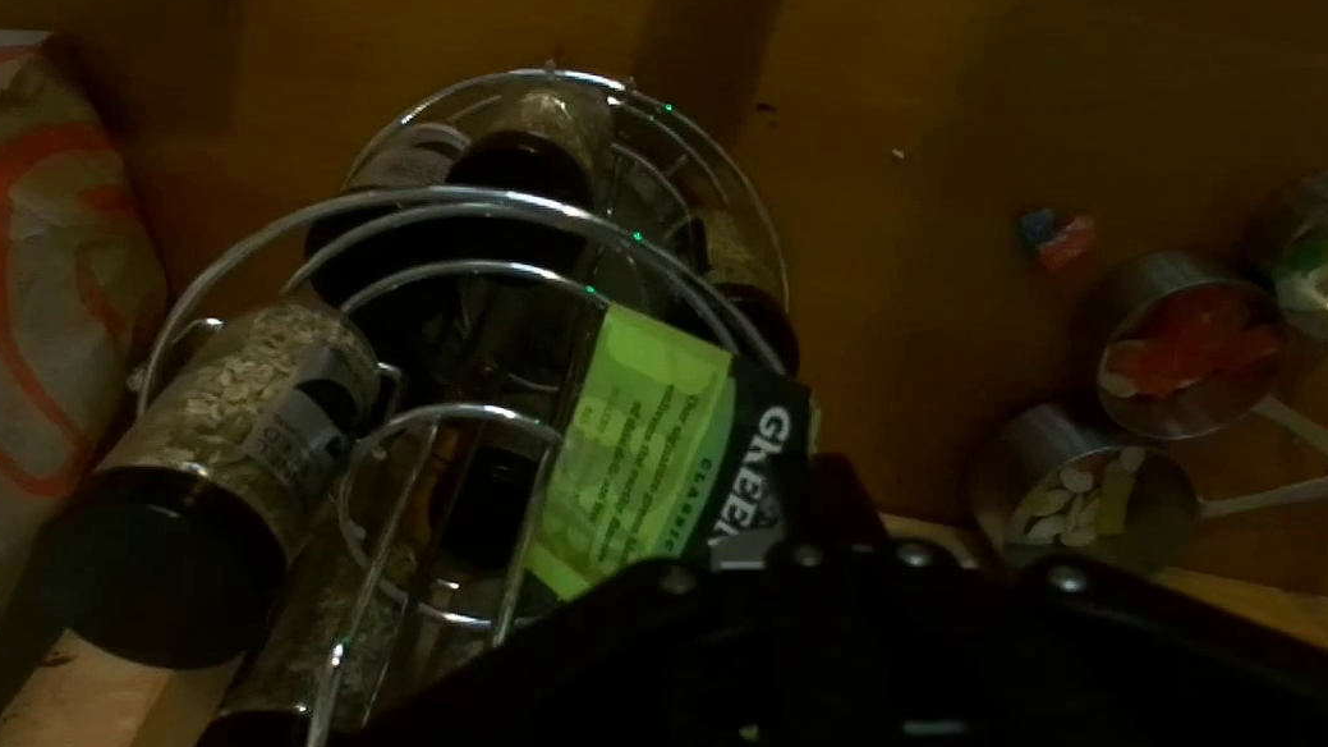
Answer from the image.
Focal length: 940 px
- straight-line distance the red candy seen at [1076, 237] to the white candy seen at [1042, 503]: 127 mm.
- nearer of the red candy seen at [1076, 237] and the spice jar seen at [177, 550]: The spice jar.
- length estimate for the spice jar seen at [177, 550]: 90 mm.
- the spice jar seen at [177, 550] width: 44 mm.
